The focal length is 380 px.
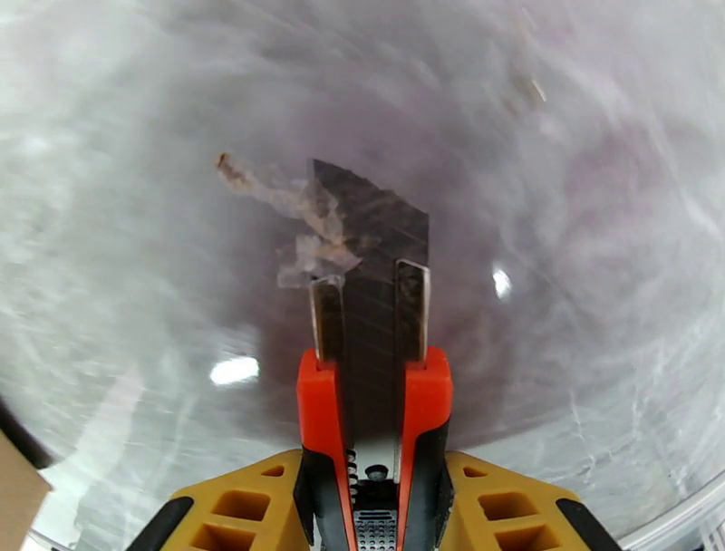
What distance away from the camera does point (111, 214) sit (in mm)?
68

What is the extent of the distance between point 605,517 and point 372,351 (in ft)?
0.544

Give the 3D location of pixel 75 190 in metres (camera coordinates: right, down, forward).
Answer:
(-0.069, -0.020, 0.066)

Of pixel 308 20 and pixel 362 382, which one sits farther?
pixel 362 382

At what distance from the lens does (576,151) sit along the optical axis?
0.062m

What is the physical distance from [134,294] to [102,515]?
190 mm

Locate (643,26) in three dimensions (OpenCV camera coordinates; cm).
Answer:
(5.7, -5.2, 4.8)

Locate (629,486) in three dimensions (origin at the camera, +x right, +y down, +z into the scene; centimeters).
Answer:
(11.3, 9.2, 11.5)

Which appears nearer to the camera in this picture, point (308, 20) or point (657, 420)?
point (308, 20)

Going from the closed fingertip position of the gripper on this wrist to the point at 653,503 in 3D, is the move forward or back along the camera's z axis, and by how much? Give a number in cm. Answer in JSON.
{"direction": "forward", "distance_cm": 4.1}

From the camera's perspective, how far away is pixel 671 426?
9.9 cm

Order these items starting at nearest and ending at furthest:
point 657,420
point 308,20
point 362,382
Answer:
point 308,20
point 362,382
point 657,420

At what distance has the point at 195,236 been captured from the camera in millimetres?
71

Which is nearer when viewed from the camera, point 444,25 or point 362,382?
point 444,25

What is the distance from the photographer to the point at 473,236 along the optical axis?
0.229 feet

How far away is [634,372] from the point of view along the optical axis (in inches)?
3.34

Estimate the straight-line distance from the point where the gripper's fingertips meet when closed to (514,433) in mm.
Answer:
38

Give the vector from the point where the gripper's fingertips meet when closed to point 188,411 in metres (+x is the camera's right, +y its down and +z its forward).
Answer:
(-0.053, -0.011, 0.003)

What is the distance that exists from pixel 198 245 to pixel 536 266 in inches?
2.67

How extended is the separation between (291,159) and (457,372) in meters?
0.057

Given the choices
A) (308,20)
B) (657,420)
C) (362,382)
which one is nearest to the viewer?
(308,20)

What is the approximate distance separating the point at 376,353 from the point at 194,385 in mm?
51

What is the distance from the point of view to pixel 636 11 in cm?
4.7

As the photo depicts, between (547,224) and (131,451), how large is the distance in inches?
5.79

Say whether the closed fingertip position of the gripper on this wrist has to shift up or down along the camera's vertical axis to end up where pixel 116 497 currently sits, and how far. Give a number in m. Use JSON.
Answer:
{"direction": "down", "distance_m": 0.060}

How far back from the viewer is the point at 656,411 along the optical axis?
94 mm

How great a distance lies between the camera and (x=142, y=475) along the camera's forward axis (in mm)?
112
